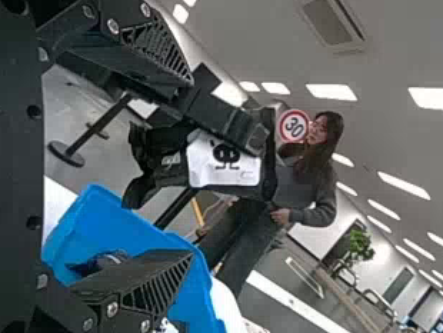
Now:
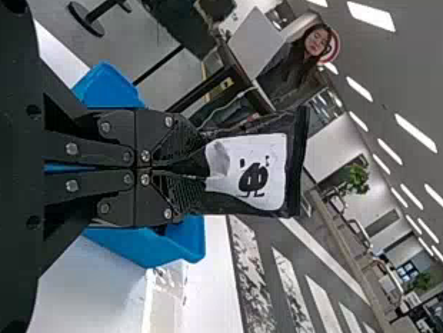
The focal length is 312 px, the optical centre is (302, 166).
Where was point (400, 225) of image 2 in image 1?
[417, 282]
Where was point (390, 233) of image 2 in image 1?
[410, 294]
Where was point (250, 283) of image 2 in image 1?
out of view
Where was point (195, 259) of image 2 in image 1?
out of view
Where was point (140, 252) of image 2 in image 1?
out of view
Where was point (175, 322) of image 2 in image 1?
out of view
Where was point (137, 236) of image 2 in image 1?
out of view
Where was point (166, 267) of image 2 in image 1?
out of view
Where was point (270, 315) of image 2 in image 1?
out of view
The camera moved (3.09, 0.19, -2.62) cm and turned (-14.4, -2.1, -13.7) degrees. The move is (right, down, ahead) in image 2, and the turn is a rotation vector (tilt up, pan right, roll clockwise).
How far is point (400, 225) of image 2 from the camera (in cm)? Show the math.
In image 1: (417, 282)
Lens distortion: small
With the camera's turn undone = (417, 282) rotated by (14.4, 2.1, 13.7) degrees = (402, 224)
Parallax in x = 402 - 400 = 2 px, too small to triangulate
Depth ≈ 825.4 cm
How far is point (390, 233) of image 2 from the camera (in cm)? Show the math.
In image 1: (410, 294)
Lens distortion: small
With the camera's turn undone = (410, 294) rotated by (14.4, 2.1, 13.7) degrees = (392, 232)
Parallax in x = 392 - 390 = 2 px, too small to triangulate
Depth ≈ 825.5 cm
